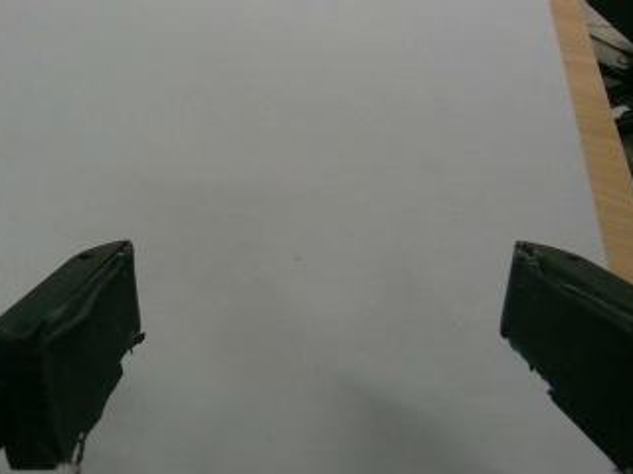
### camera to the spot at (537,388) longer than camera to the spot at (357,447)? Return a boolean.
true

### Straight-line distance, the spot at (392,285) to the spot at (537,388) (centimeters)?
roughly 5.4cm

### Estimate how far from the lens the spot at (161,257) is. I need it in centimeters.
roughly 14.1cm

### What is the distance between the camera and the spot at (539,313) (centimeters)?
roughly 8.7cm

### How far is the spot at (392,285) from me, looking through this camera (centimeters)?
roughly 15.2cm

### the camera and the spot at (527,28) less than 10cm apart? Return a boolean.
false

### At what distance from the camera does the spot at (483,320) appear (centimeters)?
roughly 15.1cm

